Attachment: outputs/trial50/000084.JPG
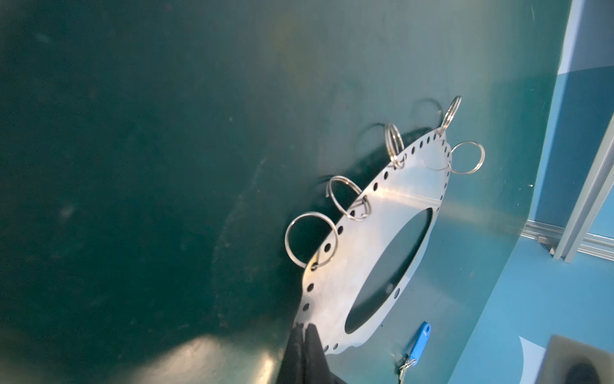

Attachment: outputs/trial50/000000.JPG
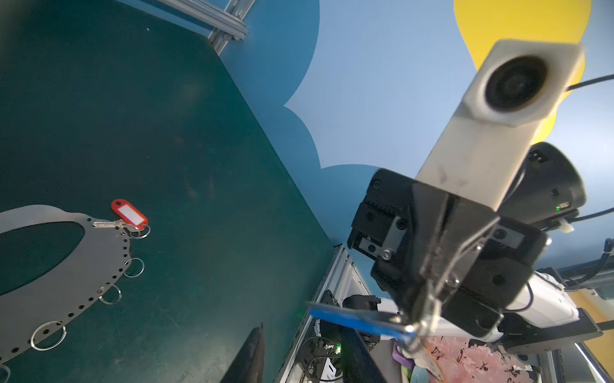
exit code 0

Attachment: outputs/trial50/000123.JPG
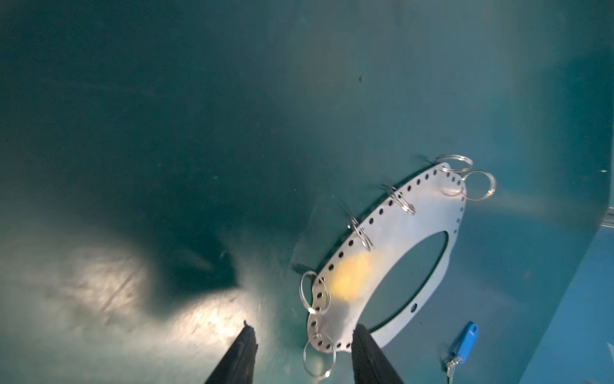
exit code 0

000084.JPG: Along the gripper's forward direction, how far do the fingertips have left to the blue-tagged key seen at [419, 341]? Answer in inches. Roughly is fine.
4in.
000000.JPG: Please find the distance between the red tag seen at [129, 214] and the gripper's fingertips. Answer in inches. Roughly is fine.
12in.
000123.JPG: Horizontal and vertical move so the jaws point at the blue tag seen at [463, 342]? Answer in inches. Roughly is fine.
Right 8in, down 6in.
